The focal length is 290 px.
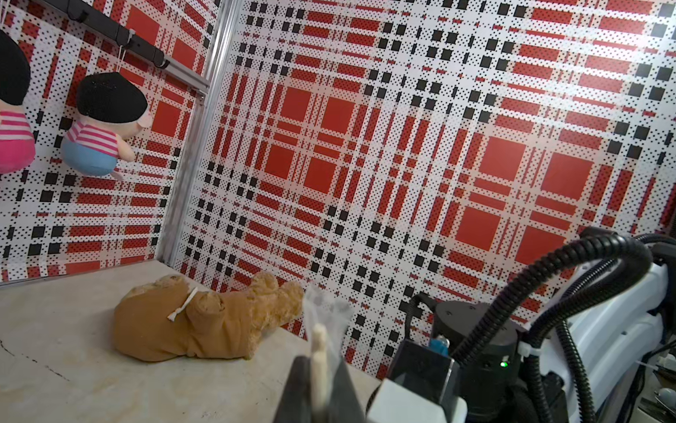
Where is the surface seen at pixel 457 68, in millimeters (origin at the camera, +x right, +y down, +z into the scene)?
(252, -285, 639)

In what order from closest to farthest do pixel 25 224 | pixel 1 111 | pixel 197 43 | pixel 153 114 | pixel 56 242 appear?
pixel 1 111, pixel 25 224, pixel 56 242, pixel 153 114, pixel 197 43

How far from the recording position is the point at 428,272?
25.83 inches

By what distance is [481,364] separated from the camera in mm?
215

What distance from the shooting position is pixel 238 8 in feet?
2.45

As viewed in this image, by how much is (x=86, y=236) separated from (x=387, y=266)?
0.67 meters

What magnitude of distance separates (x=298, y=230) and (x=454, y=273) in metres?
0.36

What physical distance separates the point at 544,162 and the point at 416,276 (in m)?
0.33

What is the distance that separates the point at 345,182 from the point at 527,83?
0.41m

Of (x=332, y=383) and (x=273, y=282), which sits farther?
(x=273, y=282)

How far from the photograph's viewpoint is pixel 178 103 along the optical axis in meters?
0.70

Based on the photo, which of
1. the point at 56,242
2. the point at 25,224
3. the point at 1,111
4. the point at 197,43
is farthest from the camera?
the point at 197,43

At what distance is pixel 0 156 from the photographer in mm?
346

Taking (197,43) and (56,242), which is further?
(197,43)

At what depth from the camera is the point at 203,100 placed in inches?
29.63

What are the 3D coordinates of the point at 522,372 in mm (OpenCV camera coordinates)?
(139, 114, 235)

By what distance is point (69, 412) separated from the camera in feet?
1.01

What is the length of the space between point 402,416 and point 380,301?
557 mm

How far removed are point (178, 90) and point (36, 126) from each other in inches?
11.66

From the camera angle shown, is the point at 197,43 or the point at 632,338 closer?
the point at 632,338

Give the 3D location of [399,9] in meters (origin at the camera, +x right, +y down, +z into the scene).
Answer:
(0.136, -0.429, 0.664)

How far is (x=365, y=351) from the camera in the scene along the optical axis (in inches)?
27.11

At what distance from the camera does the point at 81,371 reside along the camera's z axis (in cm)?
36.0
